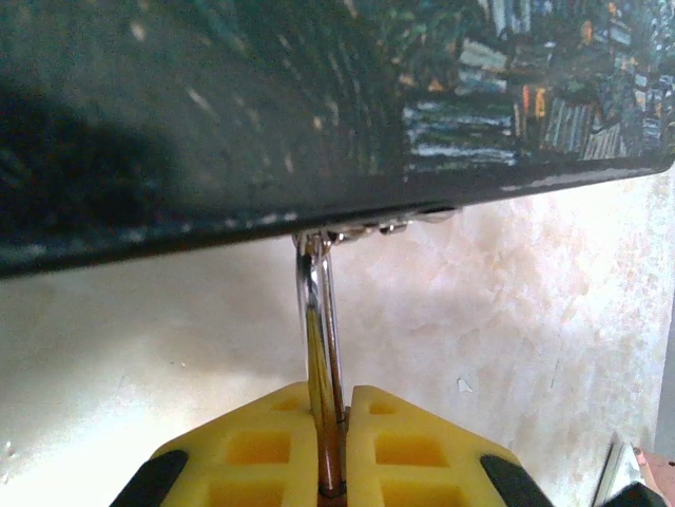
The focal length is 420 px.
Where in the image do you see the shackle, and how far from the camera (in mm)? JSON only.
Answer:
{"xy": [316, 317], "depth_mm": 73}

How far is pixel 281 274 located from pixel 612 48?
103 millimetres

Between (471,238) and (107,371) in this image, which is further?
(471,238)

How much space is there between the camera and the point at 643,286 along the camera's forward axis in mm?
416

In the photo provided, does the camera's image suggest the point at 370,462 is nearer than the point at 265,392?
Yes

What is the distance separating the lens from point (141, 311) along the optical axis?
11.1cm

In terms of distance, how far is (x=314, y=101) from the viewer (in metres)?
0.046

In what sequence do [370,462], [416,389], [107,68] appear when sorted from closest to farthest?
1. [107,68]
2. [370,462]
3. [416,389]

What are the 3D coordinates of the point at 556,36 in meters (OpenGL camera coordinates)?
(0.037, 0.036, -0.068)

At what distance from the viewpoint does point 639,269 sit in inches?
15.79

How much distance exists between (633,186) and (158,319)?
0.420 metres

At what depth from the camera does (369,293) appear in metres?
0.166

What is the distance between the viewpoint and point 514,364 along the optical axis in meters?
0.248

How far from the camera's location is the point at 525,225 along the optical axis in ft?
0.804

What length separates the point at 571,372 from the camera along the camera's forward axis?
1.006 feet

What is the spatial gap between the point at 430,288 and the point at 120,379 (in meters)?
0.132

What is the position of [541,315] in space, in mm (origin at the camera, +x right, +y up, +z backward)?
(137, -38, -267)

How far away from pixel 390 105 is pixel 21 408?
4.16 inches
